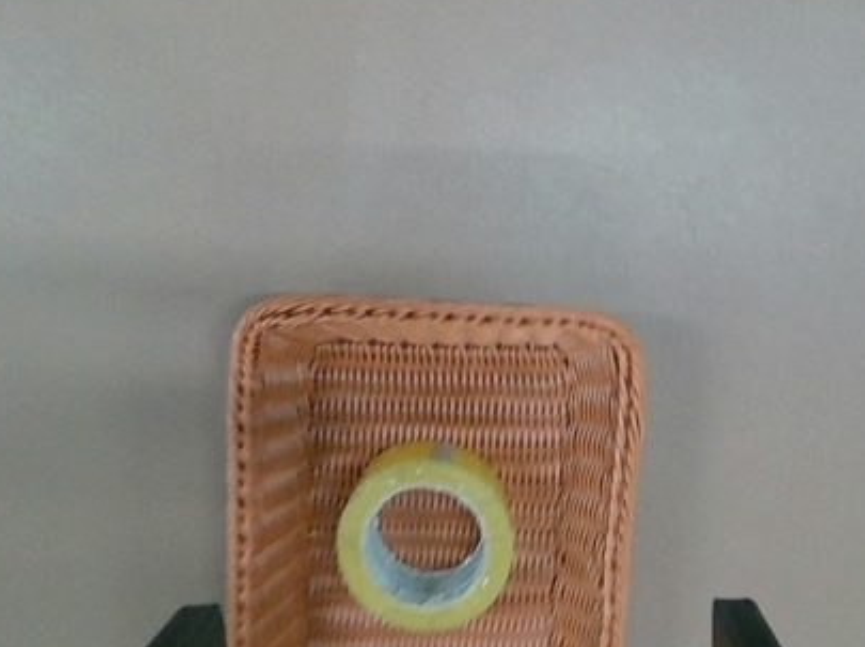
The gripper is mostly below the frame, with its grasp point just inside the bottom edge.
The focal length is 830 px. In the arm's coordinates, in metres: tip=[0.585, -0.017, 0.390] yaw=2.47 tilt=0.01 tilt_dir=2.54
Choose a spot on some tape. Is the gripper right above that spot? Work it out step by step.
Tape: at (413, 598)
Going straight down, the gripper lands at: (499, 341)
Error right in the image ≈ -0.057 m
Error up in the image ≈ -0.161 m
Image right, in the arm's axes = (cos(yaw), sin(yaw)) = (cos(2.47), sin(2.47)) = (-0.783, 0.622)
Image up, in the arm's axes = (-sin(yaw), cos(yaw)) = (-0.622, -0.783)
Move = error right × image right + error up × image up = -0.057 × (-0.783, 0.622) + (-0.161) × (-0.622, -0.783) = (0.145, 0.091) m
Target = tip + move = (0.585, -0.017) + (0.145, 0.091) = (0.730, 0.074) m
Length of the move = √(0.145² + 0.091²) = 0.171 m
Lined up (within 0.02 m)? 0.171 ≥ 0.02, so no
